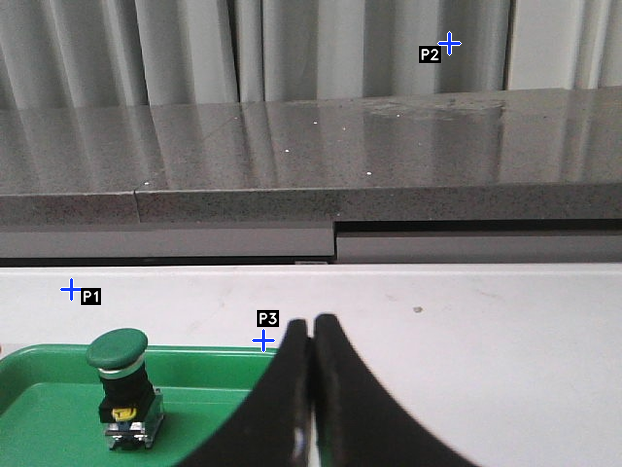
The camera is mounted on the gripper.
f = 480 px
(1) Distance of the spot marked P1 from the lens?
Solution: 21.5in
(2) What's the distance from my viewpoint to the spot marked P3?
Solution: 17.3in
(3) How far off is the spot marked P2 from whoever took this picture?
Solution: 41.4in
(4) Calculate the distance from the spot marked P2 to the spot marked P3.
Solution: 33.9in
